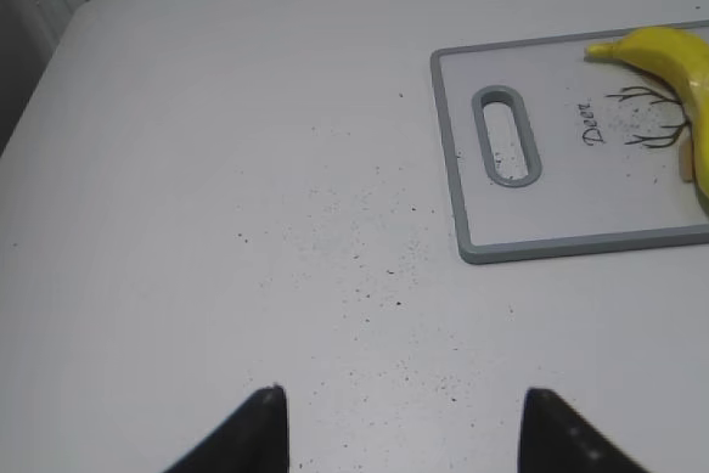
Query: Side of the board located at (470, 245) with respect to the end effector: left or right?
Result: right
Query: Tool tip moves 400 mm along its heading. Still short of the board located at (470, 245) afterwards? Reply YES or NO.
Result: NO
